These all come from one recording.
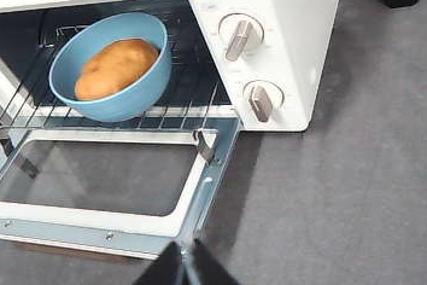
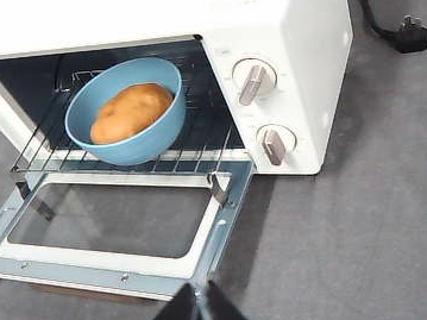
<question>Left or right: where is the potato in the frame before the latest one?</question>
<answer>Left.</answer>
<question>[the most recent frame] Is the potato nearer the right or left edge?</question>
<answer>Left.</answer>
